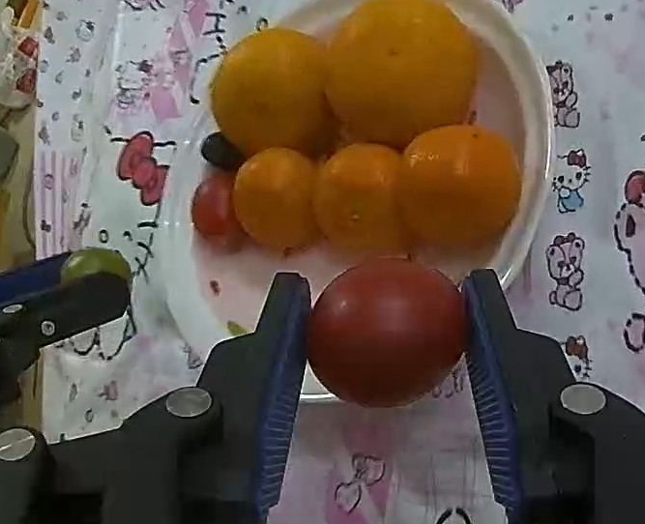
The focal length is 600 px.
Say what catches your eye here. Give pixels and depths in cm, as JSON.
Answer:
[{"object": "white plate", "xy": [530, 114], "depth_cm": 20.3}, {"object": "small red tomato", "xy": [216, 210], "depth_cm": 27.8}]

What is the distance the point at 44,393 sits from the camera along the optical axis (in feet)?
1.15

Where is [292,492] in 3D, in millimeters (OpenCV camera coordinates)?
(-14, 99, 242)

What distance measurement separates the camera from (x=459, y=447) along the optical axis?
20.6cm

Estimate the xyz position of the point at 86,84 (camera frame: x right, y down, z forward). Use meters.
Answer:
(-0.191, -0.132, 0.435)

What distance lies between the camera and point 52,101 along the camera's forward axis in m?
0.44

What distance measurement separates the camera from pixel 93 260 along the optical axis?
0.738ft

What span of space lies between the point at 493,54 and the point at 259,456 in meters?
0.19

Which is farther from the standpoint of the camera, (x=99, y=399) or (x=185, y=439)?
(x=99, y=399)

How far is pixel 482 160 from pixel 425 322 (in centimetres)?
9.7

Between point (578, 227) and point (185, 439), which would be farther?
point (578, 227)

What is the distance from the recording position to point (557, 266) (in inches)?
7.71

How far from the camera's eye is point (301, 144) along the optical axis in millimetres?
260

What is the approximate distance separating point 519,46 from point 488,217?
0.231ft

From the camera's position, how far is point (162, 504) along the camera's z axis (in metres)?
0.07

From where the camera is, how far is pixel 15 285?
21.7 centimetres

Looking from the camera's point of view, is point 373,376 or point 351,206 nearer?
point 373,376
